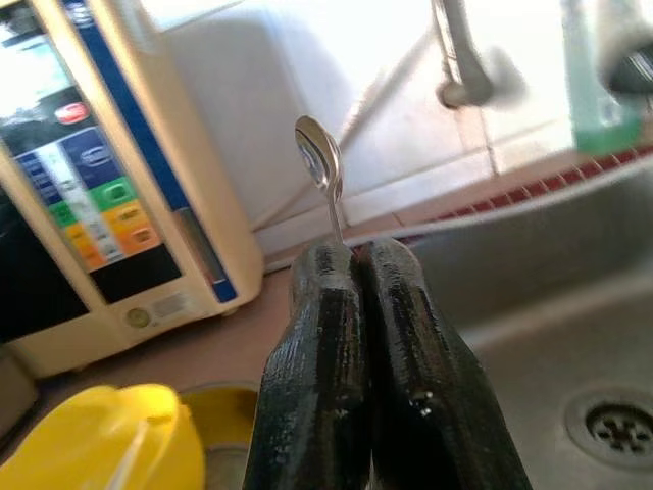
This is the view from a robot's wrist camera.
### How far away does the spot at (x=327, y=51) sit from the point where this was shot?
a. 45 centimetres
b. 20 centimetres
a

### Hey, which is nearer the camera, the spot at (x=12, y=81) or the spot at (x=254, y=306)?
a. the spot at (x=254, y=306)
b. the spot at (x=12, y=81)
b

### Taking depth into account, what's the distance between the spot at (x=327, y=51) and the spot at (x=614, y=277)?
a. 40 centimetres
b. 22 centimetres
a

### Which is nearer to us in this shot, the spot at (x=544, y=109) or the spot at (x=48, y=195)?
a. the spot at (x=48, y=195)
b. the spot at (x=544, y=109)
a

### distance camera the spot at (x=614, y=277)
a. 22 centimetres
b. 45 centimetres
b

